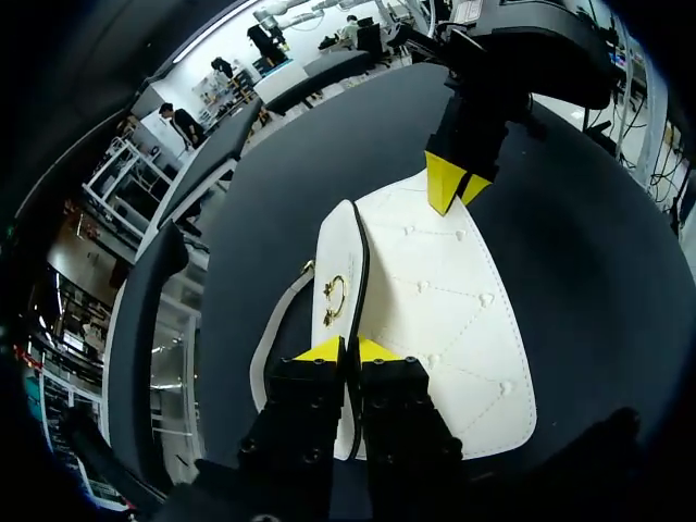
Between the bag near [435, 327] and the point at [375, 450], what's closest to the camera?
the point at [375, 450]
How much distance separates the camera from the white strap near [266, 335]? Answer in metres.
0.243 metres
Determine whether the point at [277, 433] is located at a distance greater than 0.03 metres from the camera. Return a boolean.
true
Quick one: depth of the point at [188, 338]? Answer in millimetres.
1349 millimetres
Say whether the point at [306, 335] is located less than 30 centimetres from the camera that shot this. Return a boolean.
true
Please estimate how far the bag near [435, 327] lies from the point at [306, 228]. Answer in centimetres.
23.7 centimetres
